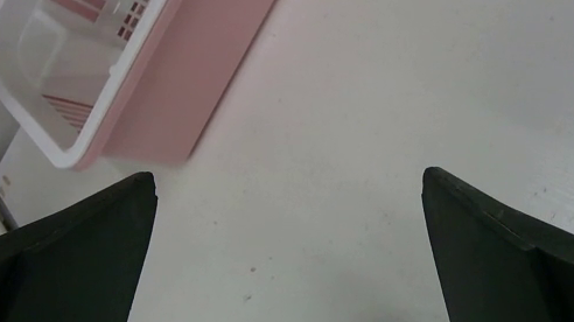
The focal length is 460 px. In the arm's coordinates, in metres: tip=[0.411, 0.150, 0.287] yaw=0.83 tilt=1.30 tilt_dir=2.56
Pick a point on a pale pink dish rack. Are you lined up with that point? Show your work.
Pale pink dish rack: at (145, 55)
Spot straight below the gripper: (462, 252)
Offset right in the image ~ -0.218 m
Offset up in the image ~ 0.167 m
Image right, in the arm's axes = (cos(yaw), sin(yaw)) = (cos(0.83), sin(0.83)) = (0.675, 0.738)
Image up, in the arm's axes = (-sin(yaw), cos(yaw)) = (-0.738, 0.675)
Move = offset right * image right + offset up * image up = -0.218 * (0.675, 0.738) + 0.167 * (-0.738, 0.675) = (-0.270, -0.048) m
Goal = tip + move = (0.411, 0.150) + (-0.270, -0.048) = (0.141, 0.102) m
Distance to move = sqrt((-0.270)**2 + (-0.048)**2) = 0.274 m
Lined up (within 0.02 m)? 0.274 >= 0.02, so no
